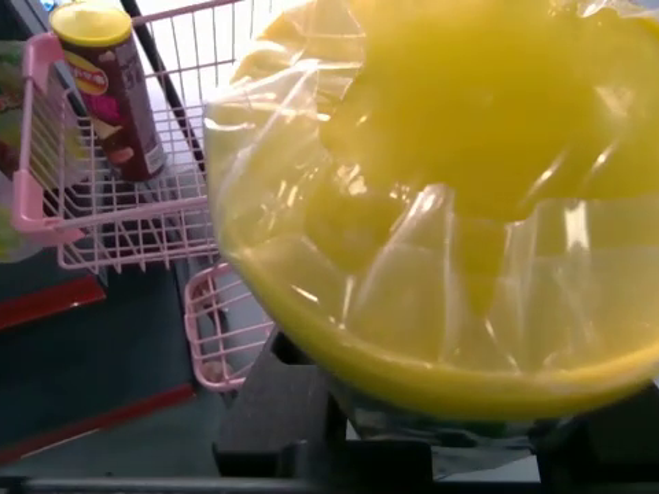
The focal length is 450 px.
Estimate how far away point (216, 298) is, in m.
1.12
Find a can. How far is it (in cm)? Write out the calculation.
Pixel: (89, 25)
Edge pixels: (83, 101), (143, 76)
Apparent size = √((143 − 83)² + (101 − 76)²) = 65 px
True size ≈ 6.8 cm
Distance from the camera = focal length × true size ÷ apparent size = 450 × 6.8 ÷ 65 = 47.1 cm
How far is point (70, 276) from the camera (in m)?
0.63
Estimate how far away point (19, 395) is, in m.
0.92
